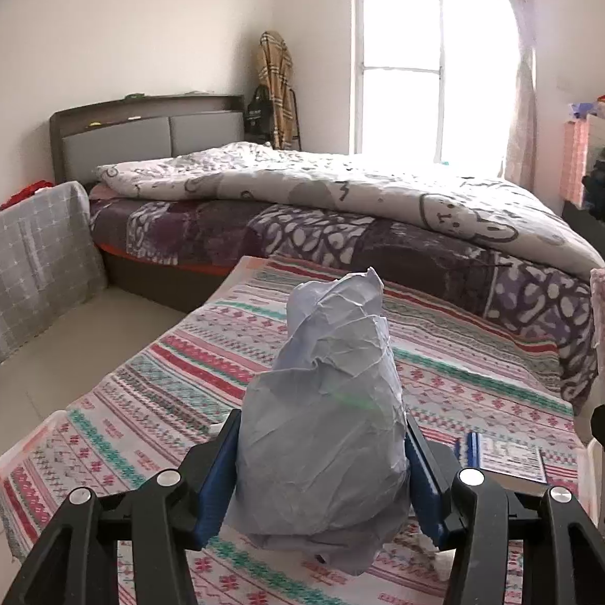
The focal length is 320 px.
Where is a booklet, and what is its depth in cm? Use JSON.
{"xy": [508, 456], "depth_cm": 26.5}
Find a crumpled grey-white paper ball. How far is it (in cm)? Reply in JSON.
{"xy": [327, 425], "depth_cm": 8.5}
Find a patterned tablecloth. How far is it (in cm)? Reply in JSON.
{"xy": [203, 378], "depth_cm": 38.9}
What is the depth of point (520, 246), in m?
0.507
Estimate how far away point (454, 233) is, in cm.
57.0
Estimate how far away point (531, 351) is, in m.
0.461
